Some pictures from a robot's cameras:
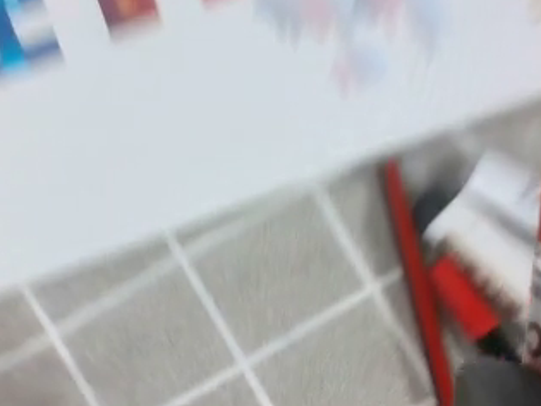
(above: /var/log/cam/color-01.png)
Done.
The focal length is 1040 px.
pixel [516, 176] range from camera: 0.33 meters
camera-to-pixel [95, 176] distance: 0.32 meters
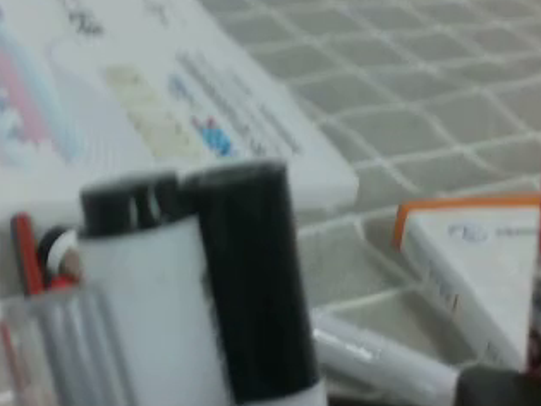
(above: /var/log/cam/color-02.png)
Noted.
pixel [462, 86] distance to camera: 0.52 meters
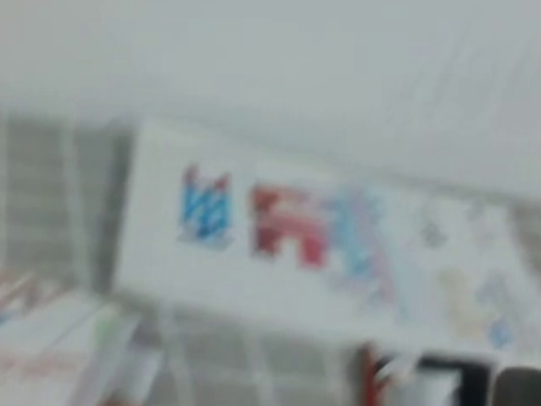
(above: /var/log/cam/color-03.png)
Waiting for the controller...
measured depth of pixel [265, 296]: 0.62 meters
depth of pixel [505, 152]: 0.85 meters
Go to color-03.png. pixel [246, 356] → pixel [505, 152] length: 0.36 meters
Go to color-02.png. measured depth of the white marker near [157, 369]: 0.12 meters
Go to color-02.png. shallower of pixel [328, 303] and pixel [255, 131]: pixel [328, 303]
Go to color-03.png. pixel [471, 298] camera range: 0.68 meters
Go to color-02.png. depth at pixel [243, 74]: 0.46 meters
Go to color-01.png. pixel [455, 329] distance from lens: 0.33 meters
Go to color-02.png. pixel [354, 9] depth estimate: 0.59 meters
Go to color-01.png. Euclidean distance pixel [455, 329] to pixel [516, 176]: 0.05 meters
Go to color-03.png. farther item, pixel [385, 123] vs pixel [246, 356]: pixel [385, 123]
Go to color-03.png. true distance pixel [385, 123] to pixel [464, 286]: 0.17 meters
